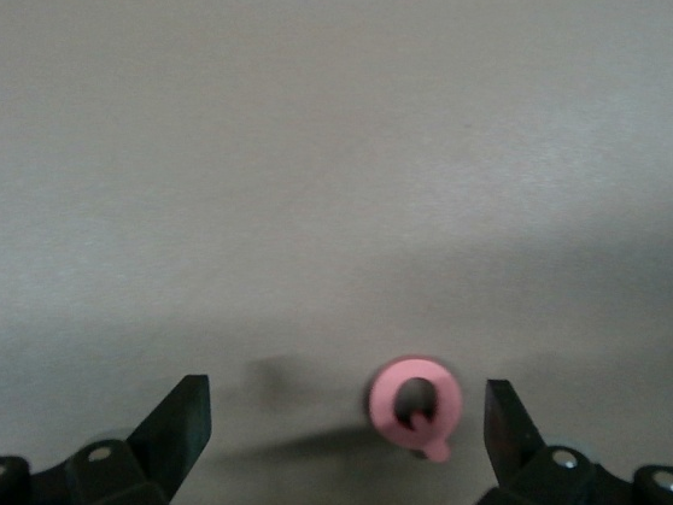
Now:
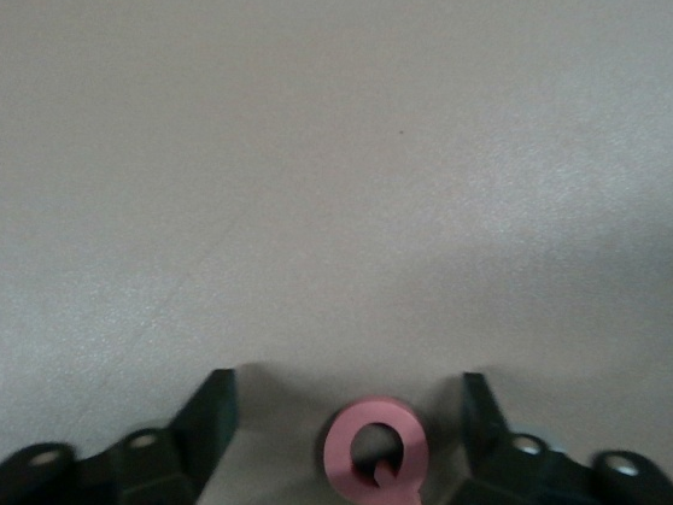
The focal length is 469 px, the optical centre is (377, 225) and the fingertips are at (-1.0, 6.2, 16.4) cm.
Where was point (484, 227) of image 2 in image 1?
[526, 221]
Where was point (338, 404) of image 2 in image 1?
[382, 361]
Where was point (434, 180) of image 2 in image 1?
[490, 174]
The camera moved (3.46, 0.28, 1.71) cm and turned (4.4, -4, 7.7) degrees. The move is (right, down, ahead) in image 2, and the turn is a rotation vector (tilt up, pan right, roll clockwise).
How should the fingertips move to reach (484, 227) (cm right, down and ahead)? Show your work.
Match in image 1: (526, 221)
Lens distortion: small
Without the rotation = (526, 221) rotated by (-4.4, 4, -7.7) degrees = (563, 235)
Parallax in x = 563 - 484 = 79 px
Pixels from centre = 563 - 377 = 186 px
Depth = (focal length * move right - pixels from centre * move ahead) / parallax = (469 * 3.46 - 186 * 1.71) / 79 = (1622.74 - 318.06) / 79 = 1304.68 / 79 = 16.5 cm
Right of the camera = (x - centre x) * depth / focal length = (484 - 377) * 16.5 / 469 = 3.8 cm
Down from the camera = (y - centre y) * depth / focal length = (227 - 225) * 16.5 / 469 = 0.1 cm
Offset = (right, down, depth) - fingertips = (3.8, 0.1, 16.5) - (-1.0, 6.2, 16.4) = (4.8, -6.1, 0.1) cm
Would the fingertips close on that exact spot? no
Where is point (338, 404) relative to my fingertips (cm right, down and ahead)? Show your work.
Match in image 1: (382, 361)
Lens distortion: small
Without the rotation = (382, 361) rotated by (-4.4, 4, -7.7) degrees = (437, 397)
Parallax in x = 437 - 338 = 99 px
Pixels from centre = 437 - 377 = 60 px
Depth = (focal length * move right - pixels from centre * move ahead) / parallax = (469 * 3.46 - 60 * 1.71) / 99 = (1622.74 - 102.6) / 99 = 1520.14 / 99 = 15.4 cm
Right of the camera = (x - centre x) * depth / focal length = (338 - 377) * 15.4 / 469 = -1.3 cm
Down from the camera = (y - centre y) * depth / focal length = (404 - 225) * 15.4 / 469 = 5.9 cm
Offset = (right, down, depth) - fingertips = (-1.3, 5.9, 15.4) - (-1.0, 6.2, 16.4) = (-0.3, -0.3, -1.0) cm
Would the fingertips close on that exact spot? yes
